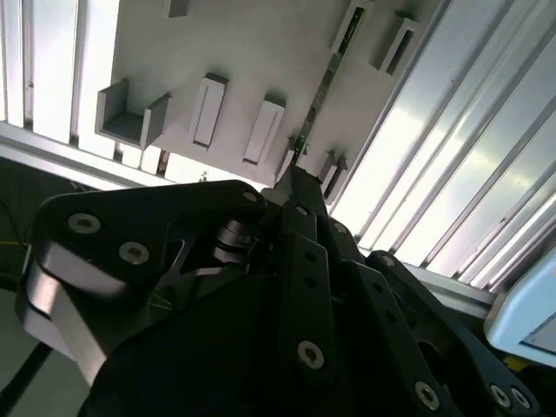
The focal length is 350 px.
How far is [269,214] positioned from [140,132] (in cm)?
18.4

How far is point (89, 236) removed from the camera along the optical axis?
72mm

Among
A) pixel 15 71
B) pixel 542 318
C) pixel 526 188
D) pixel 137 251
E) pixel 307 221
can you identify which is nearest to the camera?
pixel 137 251

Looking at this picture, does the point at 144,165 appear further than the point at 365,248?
No

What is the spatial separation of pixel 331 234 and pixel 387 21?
0.188 meters

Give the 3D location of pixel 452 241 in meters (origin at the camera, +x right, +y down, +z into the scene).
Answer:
(0.175, 0.036, 0.341)

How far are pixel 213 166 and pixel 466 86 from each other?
8.40 inches

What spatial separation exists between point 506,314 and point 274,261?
0.353m

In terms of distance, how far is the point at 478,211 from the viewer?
1.050 ft

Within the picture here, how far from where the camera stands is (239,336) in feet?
0.230

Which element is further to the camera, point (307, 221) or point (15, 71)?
point (15, 71)

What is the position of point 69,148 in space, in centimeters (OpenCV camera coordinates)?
(-18.6, -5.2, 30.7)

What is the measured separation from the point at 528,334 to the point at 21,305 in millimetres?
438

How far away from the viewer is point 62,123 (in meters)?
0.296

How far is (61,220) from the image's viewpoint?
7.2 cm

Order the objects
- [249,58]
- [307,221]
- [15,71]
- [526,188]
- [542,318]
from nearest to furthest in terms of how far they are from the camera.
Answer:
[307,221], [249,58], [15,71], [526,188], [542,318]

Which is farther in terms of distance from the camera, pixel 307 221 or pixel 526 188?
pixel 526 188

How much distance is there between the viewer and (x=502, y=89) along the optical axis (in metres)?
0.263

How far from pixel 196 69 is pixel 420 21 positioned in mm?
165

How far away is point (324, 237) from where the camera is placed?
0.126m

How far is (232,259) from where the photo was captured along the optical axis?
0.113m

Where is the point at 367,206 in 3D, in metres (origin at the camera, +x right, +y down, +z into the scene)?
(0.085, 0.000, 0.325)

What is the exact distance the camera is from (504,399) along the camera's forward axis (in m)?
0.080
